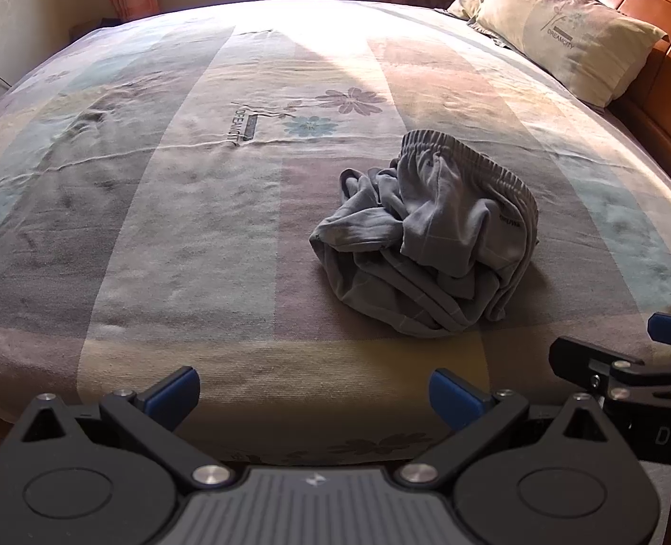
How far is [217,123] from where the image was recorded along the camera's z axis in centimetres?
45.6

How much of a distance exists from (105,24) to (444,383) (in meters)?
2.879

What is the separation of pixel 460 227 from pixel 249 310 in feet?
0.579

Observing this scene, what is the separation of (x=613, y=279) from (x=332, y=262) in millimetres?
345

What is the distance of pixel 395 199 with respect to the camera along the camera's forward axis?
0.919 feet

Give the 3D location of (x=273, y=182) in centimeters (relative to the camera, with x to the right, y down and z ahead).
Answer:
(-6.8, -10.1, 38.0)

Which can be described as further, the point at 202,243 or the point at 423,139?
the point at 202,243

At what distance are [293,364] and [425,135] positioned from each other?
211 millimetres

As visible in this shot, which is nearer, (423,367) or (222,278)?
(423,367)

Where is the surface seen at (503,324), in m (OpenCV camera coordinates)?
(0.151, 0.045, 0.289)

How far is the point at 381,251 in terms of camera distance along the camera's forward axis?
27.8cm

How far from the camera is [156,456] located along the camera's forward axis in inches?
2.33

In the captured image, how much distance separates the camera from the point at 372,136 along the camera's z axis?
1.480 feet

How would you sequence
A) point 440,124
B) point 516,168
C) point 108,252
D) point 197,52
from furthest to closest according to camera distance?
point 197,52 > point 440,124 > point 516,168 > point 108,252

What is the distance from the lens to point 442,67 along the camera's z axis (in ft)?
2.177

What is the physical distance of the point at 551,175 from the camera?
1.441ft

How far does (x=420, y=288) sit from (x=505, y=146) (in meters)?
0.347

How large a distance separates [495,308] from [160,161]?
41.2 cm

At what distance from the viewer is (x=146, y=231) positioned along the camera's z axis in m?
0.327

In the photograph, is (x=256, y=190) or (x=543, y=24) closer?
(x=256, y=190)

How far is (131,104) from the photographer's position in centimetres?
50.6

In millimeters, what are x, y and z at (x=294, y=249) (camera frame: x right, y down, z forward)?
(-37, -21, 324)

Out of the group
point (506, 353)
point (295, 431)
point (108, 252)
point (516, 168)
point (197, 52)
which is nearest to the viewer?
point (295, 431)
